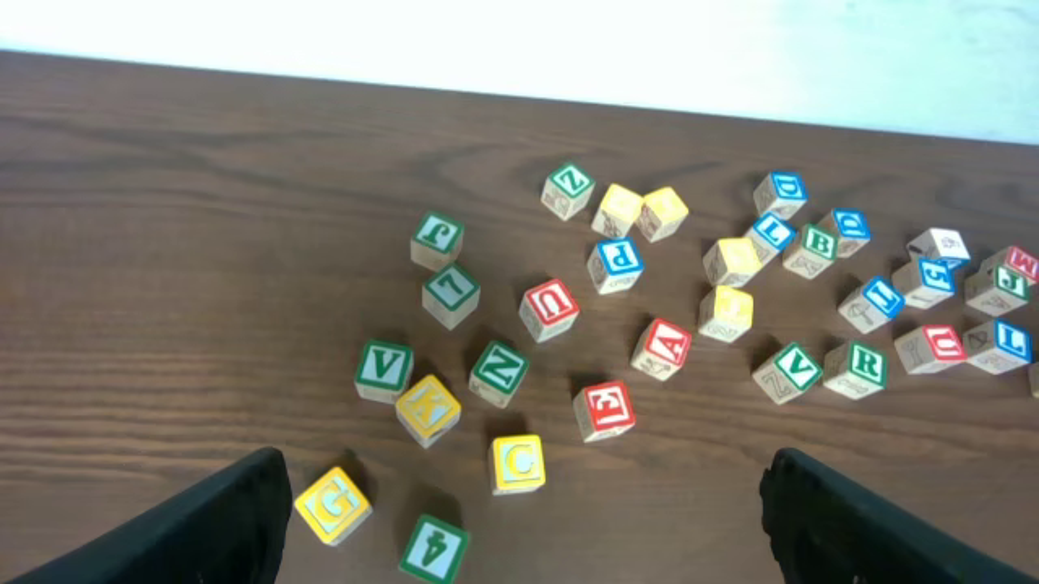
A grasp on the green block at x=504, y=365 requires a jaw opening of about 2.9cm.
